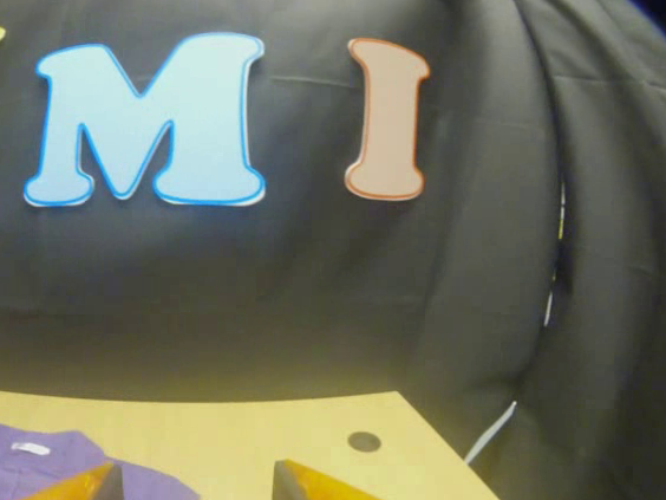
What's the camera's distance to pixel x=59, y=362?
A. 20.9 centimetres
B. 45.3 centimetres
B. 45.3 centimetres
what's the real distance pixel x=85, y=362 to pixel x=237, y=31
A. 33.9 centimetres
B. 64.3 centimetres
B. 64.3 centimetres
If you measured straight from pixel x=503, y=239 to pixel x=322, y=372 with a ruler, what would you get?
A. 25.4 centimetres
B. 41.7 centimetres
B. 41.7 centimetres
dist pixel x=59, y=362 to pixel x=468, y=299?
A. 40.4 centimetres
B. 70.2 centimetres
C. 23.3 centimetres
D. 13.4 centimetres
B. 70.2 centimetres
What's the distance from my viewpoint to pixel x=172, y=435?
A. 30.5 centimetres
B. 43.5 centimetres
B. 43.5 centimetres
